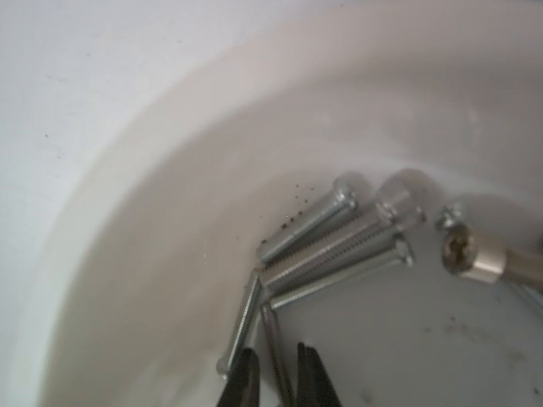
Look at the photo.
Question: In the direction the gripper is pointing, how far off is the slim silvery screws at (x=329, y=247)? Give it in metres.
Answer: 0.008 m along the approach axis.

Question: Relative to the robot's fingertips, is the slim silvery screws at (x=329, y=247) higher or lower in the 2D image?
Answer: The slim silvery screws at (x=329, y=247) is higher in the 2D image.

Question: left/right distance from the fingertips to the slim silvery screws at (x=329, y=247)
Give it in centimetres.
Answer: Probably 1.6 cm to the right.

